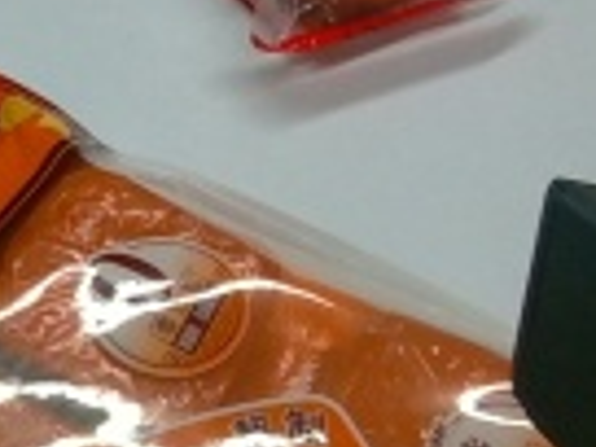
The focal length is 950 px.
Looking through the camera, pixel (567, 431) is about 10 cm away.
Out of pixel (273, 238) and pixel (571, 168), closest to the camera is pixel (273, 238).
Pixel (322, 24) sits 30 cm from the camera.
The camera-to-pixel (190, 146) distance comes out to 27 cm.
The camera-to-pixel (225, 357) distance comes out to 20 cm.
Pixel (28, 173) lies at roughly 23 cm from the camera.
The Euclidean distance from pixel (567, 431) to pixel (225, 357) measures 11 cm.
